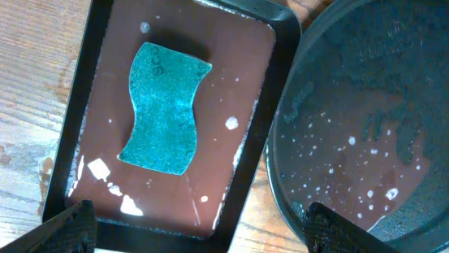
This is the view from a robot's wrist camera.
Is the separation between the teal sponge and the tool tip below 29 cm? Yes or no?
Yes.

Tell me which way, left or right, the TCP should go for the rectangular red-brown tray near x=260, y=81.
Right.

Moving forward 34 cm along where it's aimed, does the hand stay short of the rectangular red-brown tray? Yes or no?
No.

